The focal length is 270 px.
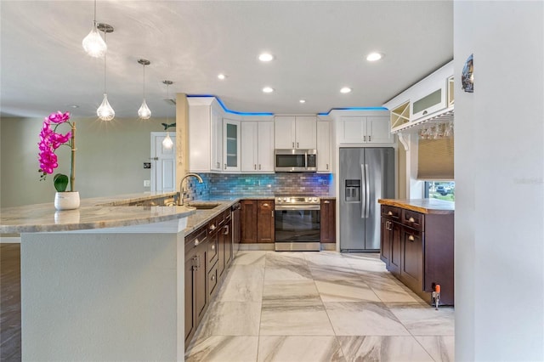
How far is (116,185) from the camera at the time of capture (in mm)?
5242

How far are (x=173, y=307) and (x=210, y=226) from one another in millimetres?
1003

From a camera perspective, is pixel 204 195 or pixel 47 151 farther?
pixel 204 195

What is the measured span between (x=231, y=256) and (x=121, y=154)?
10.7 ft

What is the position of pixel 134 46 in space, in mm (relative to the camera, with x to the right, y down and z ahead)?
(-1198, -1176, 2314)

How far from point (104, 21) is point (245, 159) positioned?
3.00m

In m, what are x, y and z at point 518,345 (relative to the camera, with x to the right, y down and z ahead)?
(0.40, 0.27, 0.43)

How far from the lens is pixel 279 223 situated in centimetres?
443

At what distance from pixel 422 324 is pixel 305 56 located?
100 inches

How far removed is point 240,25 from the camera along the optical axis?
79.4 inches

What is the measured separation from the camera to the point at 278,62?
2.65m

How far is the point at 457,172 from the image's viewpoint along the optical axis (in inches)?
25.5

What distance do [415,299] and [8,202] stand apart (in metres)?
7.01

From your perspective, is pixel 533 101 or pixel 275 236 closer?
pixel 533 101

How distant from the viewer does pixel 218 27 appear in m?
2.05

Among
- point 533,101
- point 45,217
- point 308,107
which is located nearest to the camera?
point 533,101

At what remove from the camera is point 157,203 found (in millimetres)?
2848

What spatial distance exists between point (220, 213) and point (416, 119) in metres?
2.61

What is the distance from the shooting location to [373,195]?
432 centimetres

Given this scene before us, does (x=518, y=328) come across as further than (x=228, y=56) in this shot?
No

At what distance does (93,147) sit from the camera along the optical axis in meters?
5.18

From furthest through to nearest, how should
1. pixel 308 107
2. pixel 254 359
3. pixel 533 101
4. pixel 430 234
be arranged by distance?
pixel 308 107 > pixel 430 234 > pixel 254 359 > pixel 533 101

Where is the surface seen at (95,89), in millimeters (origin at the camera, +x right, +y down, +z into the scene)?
(-2346, -1215, 3527)
